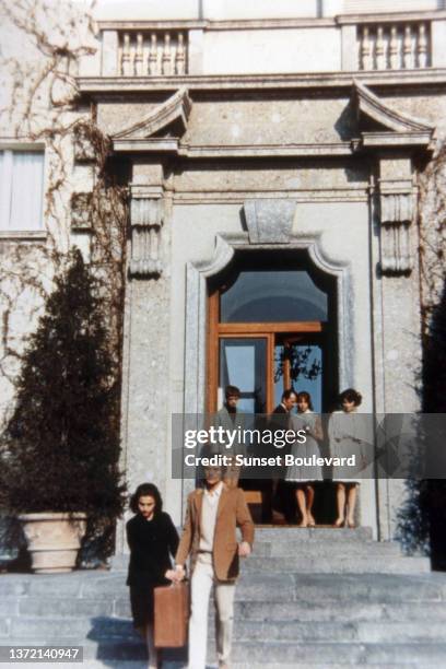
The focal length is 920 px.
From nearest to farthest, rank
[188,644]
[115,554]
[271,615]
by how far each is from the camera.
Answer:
[188,644] → [271,615] → [115,554]

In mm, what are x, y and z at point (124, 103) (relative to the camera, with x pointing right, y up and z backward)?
(-1226, 2866, -11438)

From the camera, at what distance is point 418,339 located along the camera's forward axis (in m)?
10.5

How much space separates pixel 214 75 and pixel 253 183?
4.46 feet

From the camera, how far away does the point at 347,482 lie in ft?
33.2

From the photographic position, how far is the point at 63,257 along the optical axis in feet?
36.7

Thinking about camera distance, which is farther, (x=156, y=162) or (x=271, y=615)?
(x=156, y=162)

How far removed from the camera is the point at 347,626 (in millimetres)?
7590

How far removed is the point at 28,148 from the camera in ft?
38.4

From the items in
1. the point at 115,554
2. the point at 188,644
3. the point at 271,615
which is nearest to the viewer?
the point at 188,644

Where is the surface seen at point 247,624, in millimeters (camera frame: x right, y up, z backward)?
(202, -2387, -7590)

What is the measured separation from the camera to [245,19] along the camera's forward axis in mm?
11586

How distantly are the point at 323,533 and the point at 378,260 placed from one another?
322 cm

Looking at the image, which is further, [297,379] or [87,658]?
[297,379]

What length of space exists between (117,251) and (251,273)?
68.6 inches

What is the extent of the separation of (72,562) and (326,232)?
4.76 metres

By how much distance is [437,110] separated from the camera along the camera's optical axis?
11.2 m

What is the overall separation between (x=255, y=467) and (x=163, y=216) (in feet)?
10.6

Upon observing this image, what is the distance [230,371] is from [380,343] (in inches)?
77.0

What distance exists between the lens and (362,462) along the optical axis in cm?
1023

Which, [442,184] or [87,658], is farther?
[442,184]

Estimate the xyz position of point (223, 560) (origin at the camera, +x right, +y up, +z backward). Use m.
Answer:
(0.00, -1.62, -6.62)

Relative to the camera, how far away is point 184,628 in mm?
6488
